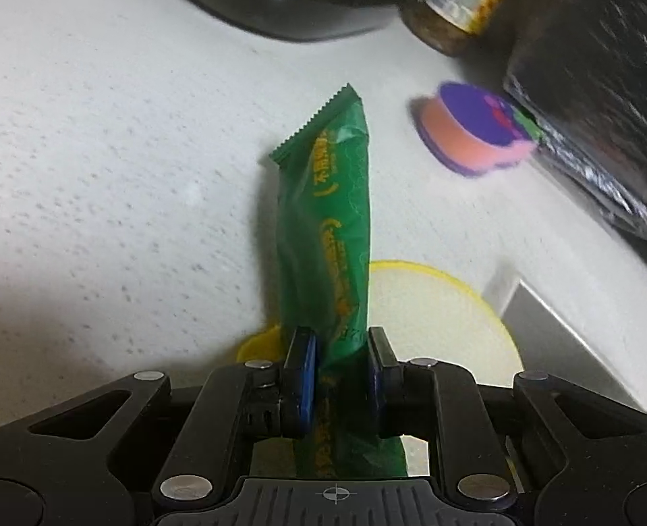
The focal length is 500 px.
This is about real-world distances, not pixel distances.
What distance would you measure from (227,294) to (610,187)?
0.331m

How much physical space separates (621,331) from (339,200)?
25.8 centimetres

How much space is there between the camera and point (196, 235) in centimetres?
20.6

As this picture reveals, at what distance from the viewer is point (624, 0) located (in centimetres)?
28.8

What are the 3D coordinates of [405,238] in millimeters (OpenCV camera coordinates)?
(44, -13, 264)

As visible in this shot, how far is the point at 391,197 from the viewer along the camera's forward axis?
279 mm

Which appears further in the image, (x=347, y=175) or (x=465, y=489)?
(x=347, y=175)

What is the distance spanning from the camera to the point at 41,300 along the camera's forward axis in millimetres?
158

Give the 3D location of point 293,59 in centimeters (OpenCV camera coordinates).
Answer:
(-2.2, -13.9, 32.4)

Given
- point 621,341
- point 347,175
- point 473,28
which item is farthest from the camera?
point 473,28

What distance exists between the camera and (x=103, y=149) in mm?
209

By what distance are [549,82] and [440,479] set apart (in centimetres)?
37.8

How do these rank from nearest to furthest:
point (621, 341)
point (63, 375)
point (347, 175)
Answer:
point (63, 375)
point (347, 175)
point (621, 341)

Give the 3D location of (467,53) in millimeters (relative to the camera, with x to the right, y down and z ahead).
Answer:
(151, -219, 478)

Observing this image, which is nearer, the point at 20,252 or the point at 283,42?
the point at 20,252

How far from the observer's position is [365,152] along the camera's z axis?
18.8cm

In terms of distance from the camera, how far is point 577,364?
0.281 metres

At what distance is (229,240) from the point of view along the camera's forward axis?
21.2 centimetres

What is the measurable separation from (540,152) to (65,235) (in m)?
0.367

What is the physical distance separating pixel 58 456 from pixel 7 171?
161mm

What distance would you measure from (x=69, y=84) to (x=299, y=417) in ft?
0.690

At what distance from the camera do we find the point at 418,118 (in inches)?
13.73

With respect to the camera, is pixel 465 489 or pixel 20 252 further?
pixel 20 252
